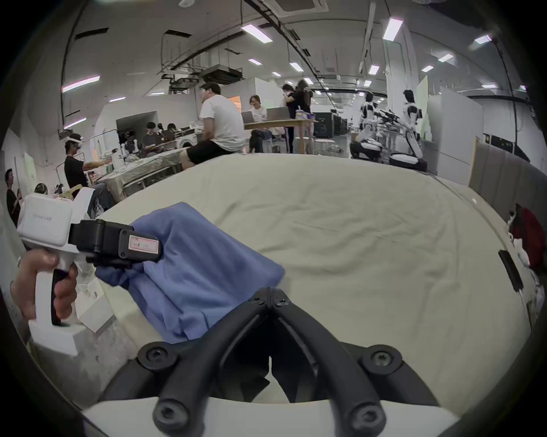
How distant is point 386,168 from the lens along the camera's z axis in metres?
0.740

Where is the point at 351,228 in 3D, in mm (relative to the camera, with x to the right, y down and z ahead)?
(165, 19, 316)

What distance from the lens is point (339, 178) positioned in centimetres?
58.2

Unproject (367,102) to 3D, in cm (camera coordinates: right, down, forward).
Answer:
(196.5, -245.1, 245.3)

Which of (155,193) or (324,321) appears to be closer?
(324,321)

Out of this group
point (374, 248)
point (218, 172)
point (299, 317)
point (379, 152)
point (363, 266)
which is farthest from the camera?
point (379, 152)

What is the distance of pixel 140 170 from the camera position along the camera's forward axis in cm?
123.9

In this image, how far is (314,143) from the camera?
2324 mm

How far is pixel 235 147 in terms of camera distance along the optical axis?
60.62 inches

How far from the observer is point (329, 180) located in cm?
56.6

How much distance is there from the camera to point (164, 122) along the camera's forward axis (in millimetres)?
5000

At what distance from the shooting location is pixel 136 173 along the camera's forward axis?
3.950 feet

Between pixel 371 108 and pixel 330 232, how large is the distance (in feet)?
11.961

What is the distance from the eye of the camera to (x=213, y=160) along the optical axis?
1.172 meters

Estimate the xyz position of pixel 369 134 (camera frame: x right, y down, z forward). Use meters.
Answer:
(2.117, -1.863, 2.845)

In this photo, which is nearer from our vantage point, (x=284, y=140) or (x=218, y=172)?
(x=218, y=172)

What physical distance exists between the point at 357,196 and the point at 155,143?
3.962 metres

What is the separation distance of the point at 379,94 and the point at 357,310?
27.779ft

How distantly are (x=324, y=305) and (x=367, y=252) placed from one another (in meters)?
0.133

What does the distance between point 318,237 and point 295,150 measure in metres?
3.082

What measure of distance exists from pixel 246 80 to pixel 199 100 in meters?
2.354

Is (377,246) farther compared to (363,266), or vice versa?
(377,246)

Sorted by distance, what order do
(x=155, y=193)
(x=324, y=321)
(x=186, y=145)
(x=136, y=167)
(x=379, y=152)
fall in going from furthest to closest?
(x=379, y=152), (x=186, y=145), (x=136, y=167), (x=155, y=193), (x=324, y=321)
